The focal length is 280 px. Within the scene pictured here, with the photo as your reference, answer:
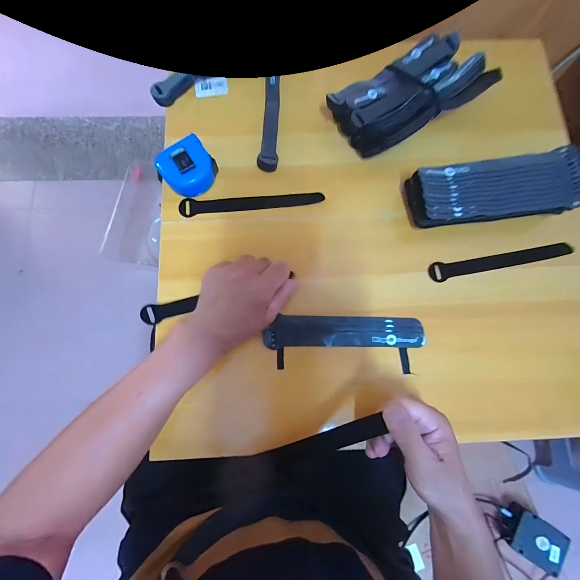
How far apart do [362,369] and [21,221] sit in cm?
126.8

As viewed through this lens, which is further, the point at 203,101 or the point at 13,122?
the point at 13,122

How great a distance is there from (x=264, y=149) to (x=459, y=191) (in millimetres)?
263

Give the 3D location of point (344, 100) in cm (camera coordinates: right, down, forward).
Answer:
(7.3, -25.3, 37.8)

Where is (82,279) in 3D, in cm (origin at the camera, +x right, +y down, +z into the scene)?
(-87.7, -4.6, 119.7)

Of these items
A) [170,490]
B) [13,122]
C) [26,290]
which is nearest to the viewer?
[170,490]

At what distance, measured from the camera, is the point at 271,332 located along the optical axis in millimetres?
362

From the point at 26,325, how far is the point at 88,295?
27.1 cm

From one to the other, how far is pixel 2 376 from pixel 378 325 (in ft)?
5.266

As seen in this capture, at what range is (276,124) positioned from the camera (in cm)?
40.9

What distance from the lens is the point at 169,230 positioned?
15.11 inches

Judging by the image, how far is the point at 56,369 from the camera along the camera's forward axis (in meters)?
1.297

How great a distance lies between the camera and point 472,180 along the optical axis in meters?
0.358

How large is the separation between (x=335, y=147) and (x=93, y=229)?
1.097 m

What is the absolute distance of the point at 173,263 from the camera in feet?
1.231

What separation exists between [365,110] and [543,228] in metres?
0.311

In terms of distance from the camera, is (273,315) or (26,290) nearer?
(273,315)

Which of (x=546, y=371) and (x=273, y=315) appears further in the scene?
(x=546, y=371)

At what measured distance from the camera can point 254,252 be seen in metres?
0.413

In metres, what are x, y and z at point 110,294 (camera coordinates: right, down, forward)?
(-0.809, 0.019, 1.279)

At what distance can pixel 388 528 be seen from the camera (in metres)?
0.400

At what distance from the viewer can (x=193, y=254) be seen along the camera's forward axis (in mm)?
381

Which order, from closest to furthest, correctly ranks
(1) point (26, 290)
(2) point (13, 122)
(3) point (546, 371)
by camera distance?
(3) point (546, 371)
(2) point (13, 122)
(1) point (26, 290)
